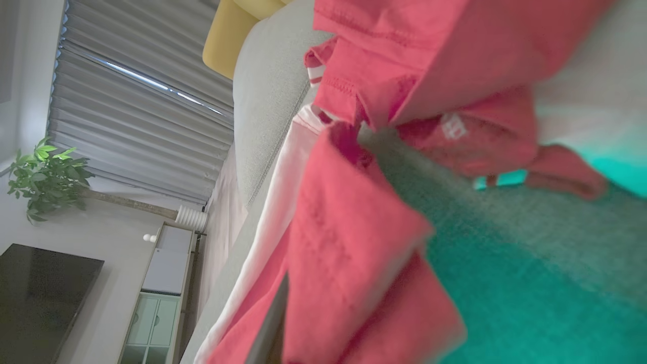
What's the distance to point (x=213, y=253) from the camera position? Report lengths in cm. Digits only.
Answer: 238.4
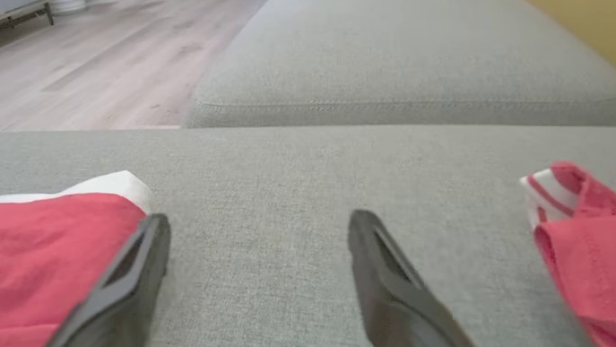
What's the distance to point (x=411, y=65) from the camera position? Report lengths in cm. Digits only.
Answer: 56.1
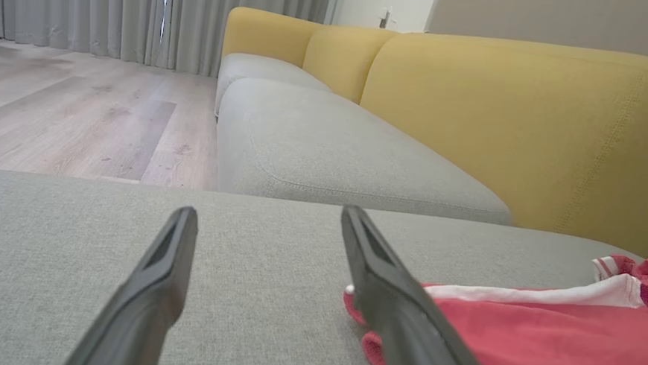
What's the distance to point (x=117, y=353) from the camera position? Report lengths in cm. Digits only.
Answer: 5.7
